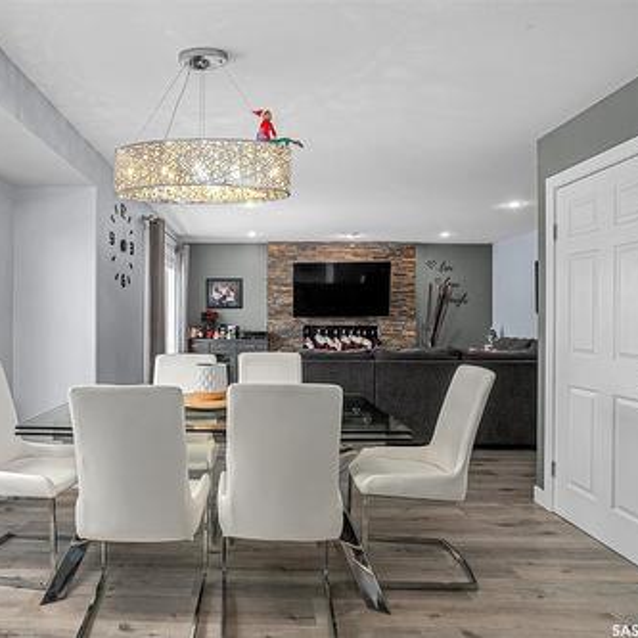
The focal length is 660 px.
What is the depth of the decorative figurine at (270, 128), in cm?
310.5
